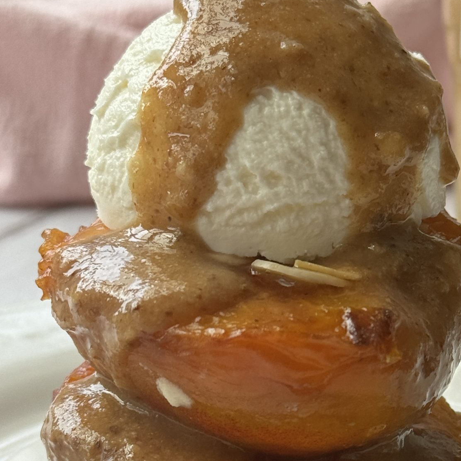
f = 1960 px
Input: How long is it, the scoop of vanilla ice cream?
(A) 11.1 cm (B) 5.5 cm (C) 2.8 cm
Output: B
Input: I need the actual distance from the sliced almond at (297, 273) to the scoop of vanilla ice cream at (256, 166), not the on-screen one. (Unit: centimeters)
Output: 1.8 cm
